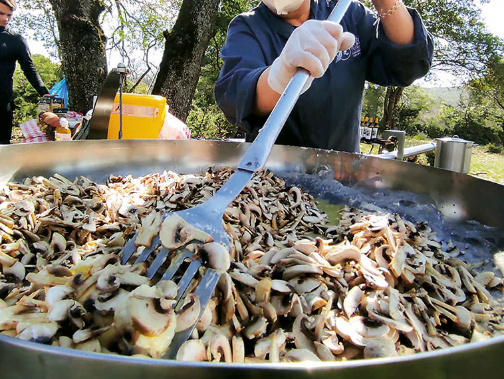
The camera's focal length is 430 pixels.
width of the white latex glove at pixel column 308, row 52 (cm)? 11.2 cm
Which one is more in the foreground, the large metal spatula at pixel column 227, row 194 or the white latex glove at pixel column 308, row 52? The large metal spatula
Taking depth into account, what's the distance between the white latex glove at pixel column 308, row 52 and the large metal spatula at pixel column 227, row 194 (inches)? 14.5 in
